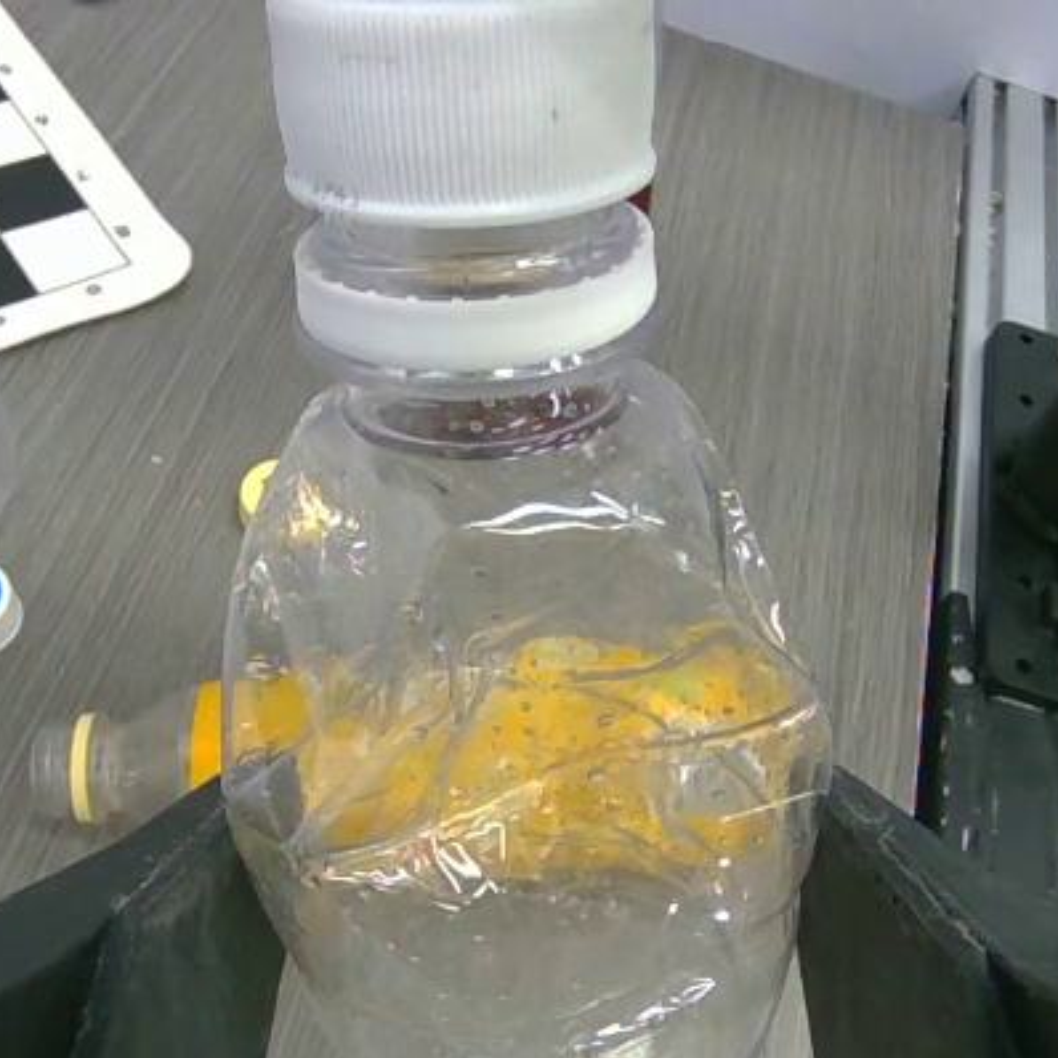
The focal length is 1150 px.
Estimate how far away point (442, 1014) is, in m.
0.117
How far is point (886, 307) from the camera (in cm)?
53.1
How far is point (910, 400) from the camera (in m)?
0.502
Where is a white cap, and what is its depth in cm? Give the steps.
Location: (466, 107)
Endpoints: (277, 114), (649, 114)
Size in the image = 649 - 277 = 372 px
Physical size ≈ 2.8 cm
Depth = focal length × physical size / size in the image = 1150 × 2.8 / 372 = 8.7 cm
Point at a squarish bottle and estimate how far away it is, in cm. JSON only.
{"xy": [527, 777], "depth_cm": 10.5}
